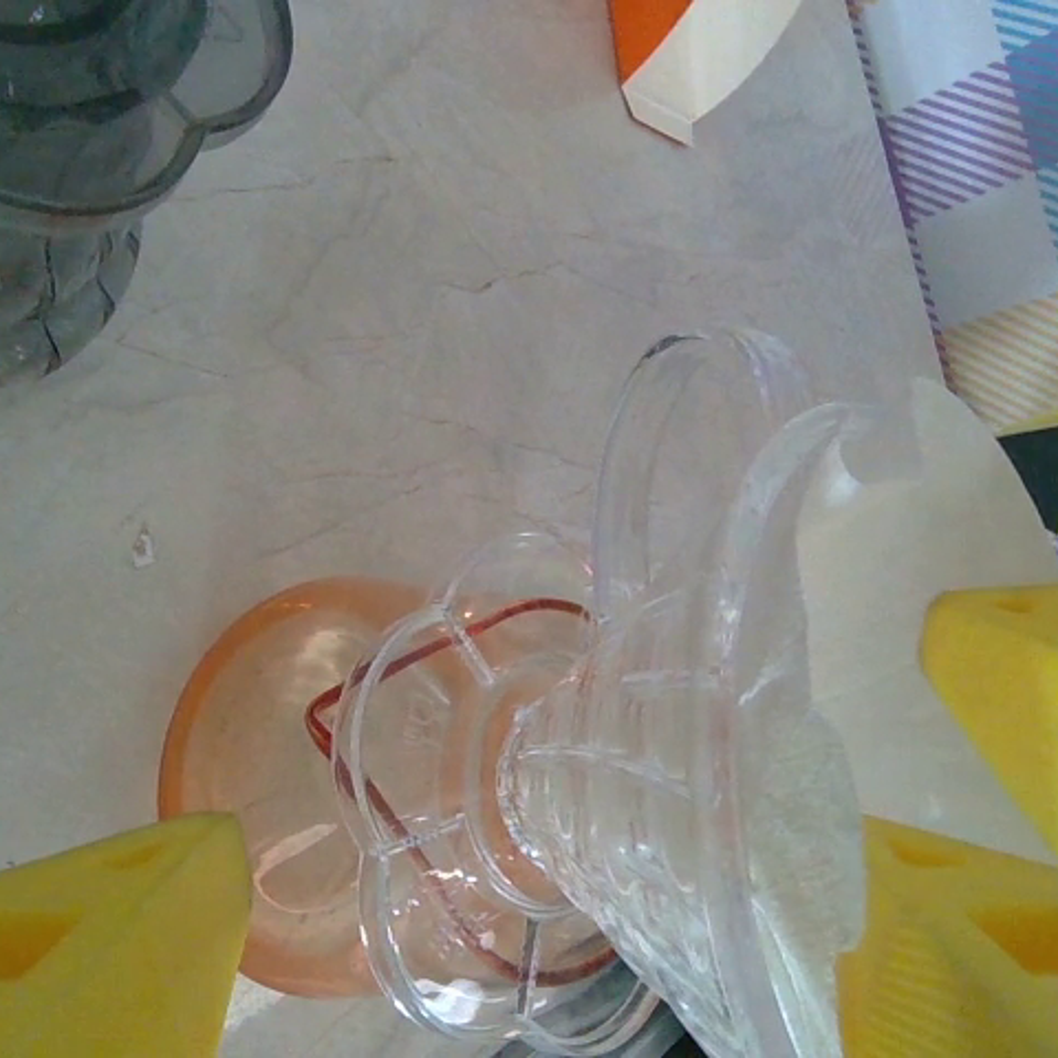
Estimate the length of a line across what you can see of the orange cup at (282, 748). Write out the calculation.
Actual size ≈ 10.0 cm
Edge pixels: (256, 982), (301, 584)
Apparent size = √((301 - 256)² + (982 - 584)²) = 401 px
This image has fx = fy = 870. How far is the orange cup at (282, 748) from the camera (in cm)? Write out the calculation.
Distance from the camera = focal length × actual size / apparent size = 870 × 10.0 / 401 = 21.7 cm
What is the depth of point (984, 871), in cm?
7.4
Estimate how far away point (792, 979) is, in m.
0.085
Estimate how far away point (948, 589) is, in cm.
14.1
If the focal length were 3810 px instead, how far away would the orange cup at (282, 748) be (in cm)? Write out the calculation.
Distance from the camera = focal length × actual size / apparent size = 3810 × 10.0 / 401 = 95.0 cm
